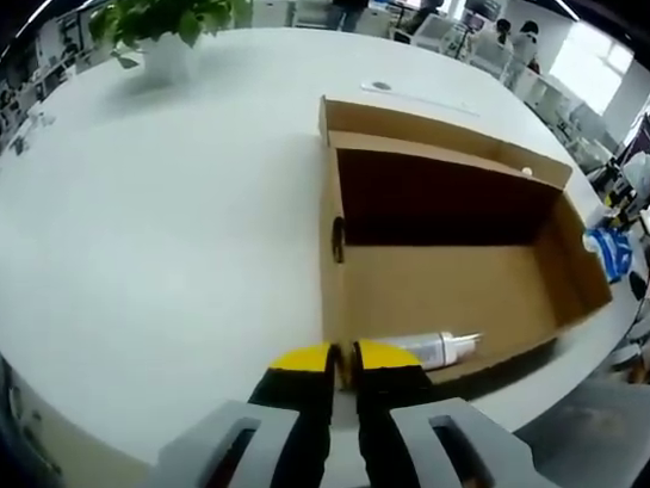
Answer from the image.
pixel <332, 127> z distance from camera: 305 mm
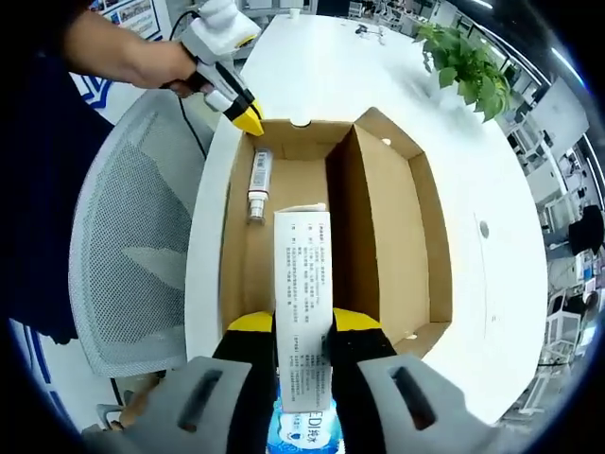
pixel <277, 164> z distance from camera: 325 mm
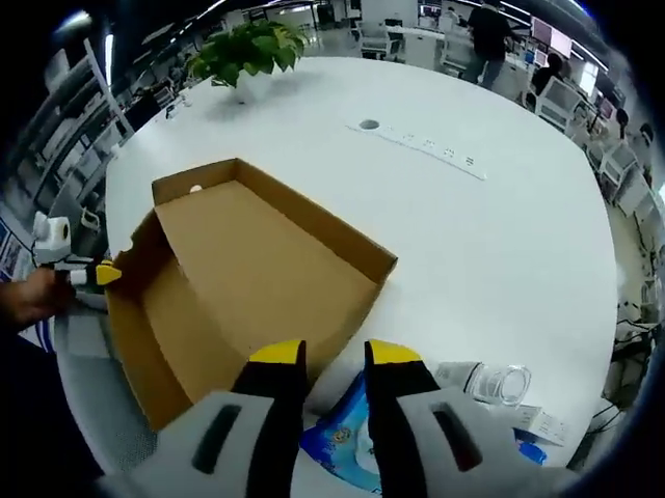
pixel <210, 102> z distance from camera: 695 mm
